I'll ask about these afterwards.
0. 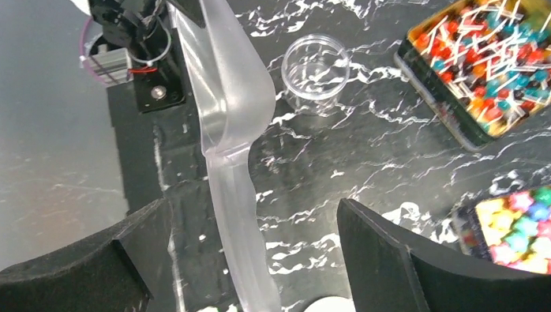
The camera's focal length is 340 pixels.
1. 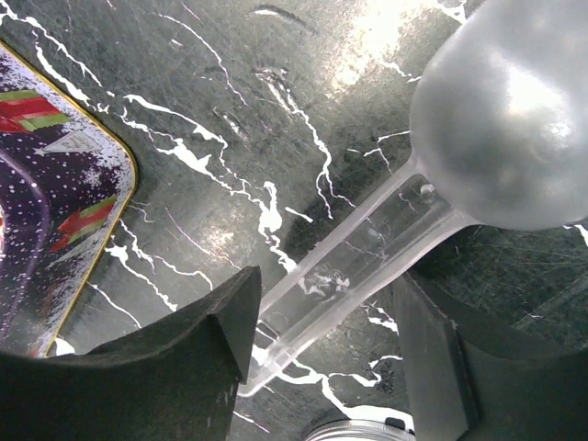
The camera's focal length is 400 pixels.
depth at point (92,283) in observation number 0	3.0 inches.
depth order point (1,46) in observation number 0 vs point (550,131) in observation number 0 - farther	Point (1,46) in observation number 0.
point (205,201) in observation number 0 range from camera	17.6 inches.
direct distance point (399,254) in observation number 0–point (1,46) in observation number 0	26.3 inches.
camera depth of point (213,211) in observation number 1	6.6 inches.
